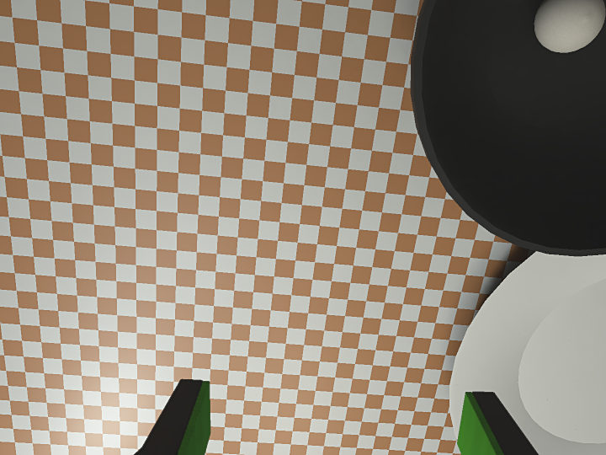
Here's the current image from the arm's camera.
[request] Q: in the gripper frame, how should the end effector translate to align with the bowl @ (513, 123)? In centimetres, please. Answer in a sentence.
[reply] The sideways and vertical offset from the gripper's axis to the bowl @ (513, 123) is 9.1 cm right and 5.9 cm up.
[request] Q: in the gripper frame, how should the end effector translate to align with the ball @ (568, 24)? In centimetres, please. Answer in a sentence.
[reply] The sideways and vertical offset from the gripper's axis to the ball @ (568, 24) is 9.6 cm right and 10.0 cm up.
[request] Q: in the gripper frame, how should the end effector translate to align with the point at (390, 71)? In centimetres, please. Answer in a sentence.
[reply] The sideways and vertical offset from the gripper's axis to the point at (390, 71) is 3.1 cm right and 8.3 cm up.
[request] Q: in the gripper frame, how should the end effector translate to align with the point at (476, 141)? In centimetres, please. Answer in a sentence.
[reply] The sideways and vertical offset from the gripper's axis to the point at (476, 141) is 7.2 cm right and 5.1 cm up.
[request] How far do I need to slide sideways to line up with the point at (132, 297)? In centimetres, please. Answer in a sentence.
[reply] Centering the tool tip on the point at (132, 297) calls for a sideways translation of 10.1 cm left.
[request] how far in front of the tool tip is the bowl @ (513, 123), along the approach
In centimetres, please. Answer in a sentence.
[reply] Looking down the gripper's axis, the fingertips are behind the bowl @ (513, 123) by 13.4 cm.
